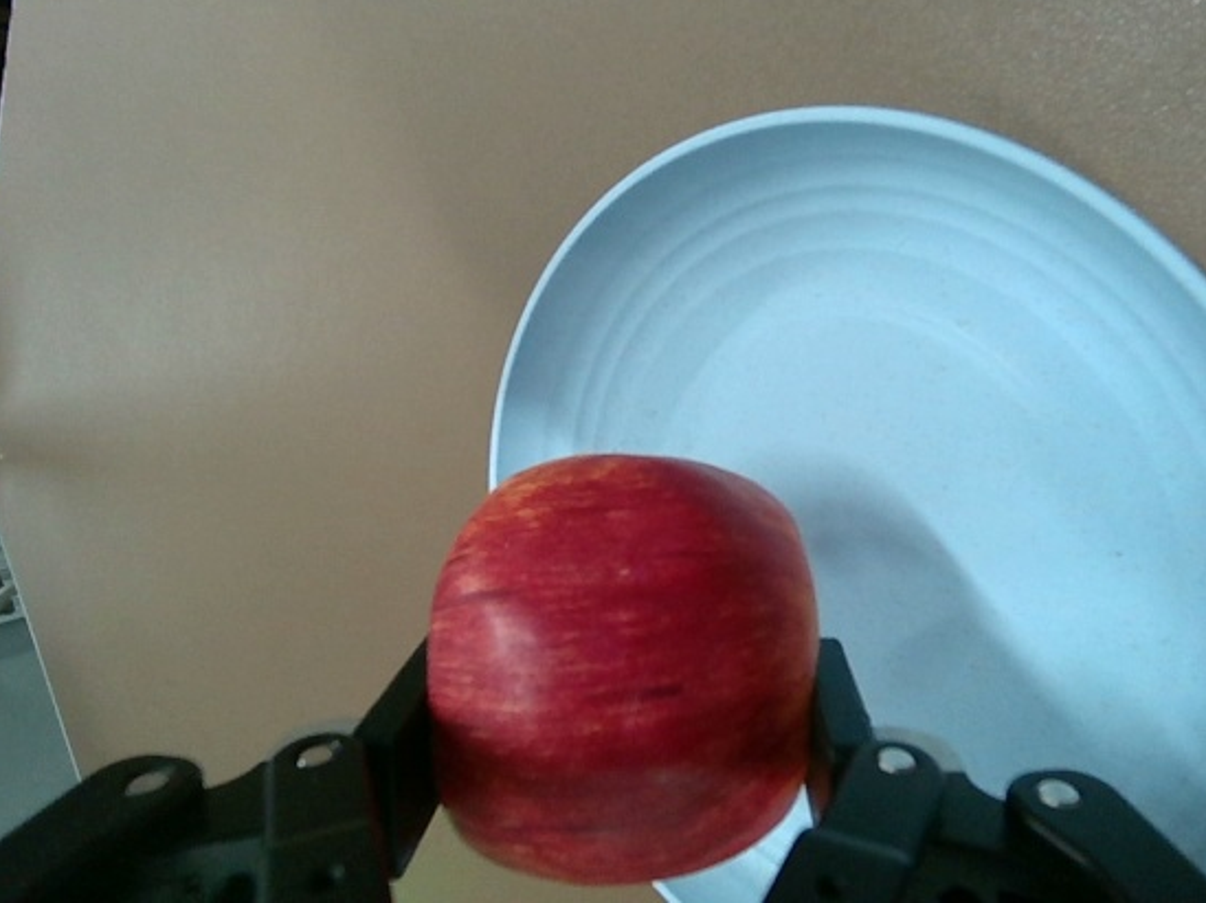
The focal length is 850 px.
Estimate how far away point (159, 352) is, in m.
0.47
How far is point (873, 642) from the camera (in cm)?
19.4
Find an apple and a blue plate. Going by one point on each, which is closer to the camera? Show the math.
Apple: at (627, 633), depth ≈ 12.2 cm
Blue plate: at (1053, 473), depth ≈ 16.5 cm
Compare the depths: 12.2 < 16.5
Closer to the camera: apple
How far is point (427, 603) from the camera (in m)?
0.32
